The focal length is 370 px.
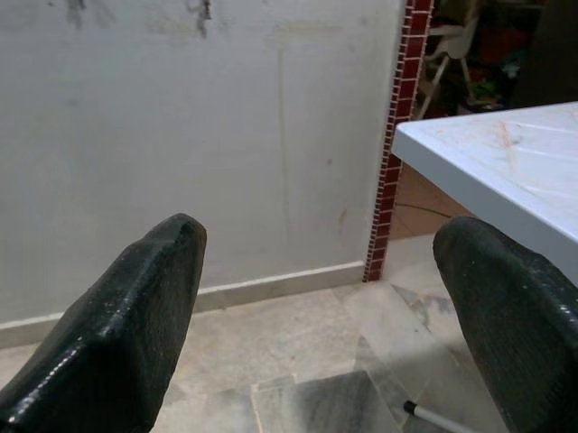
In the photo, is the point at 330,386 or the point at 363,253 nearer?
the point at 330,386

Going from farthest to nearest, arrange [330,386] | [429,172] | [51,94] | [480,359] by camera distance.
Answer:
[330,386] → [51,94] → [429,172] → [480,359]

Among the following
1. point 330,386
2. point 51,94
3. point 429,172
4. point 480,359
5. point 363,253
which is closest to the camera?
point 480,359

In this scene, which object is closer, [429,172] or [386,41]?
[429,172]

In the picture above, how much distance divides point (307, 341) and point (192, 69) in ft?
2.606

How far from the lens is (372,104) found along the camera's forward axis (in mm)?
968

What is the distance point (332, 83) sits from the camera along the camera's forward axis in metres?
0.917

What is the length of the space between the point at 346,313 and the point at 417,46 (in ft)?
2.581

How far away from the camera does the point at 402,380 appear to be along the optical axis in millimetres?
971

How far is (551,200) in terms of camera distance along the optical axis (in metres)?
0.379

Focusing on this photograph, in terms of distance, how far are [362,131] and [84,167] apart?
28.02 inches

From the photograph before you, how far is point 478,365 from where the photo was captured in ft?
0.265

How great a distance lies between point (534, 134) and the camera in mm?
533

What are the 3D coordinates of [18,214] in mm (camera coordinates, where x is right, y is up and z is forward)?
(-657, -11, 888)

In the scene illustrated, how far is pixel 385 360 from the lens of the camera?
1020mm

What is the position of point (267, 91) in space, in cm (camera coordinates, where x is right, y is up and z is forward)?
(-5.1, 28.8, 89.1)

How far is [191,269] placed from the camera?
0.287ft

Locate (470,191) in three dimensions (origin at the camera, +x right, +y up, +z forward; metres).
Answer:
(0.212, 0.021, 0.427)

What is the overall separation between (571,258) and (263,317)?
0.938 metres

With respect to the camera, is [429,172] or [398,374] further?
[398,374]

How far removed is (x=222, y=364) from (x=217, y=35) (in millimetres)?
842

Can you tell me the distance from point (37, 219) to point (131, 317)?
1.033 m

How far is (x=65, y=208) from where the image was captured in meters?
0.908
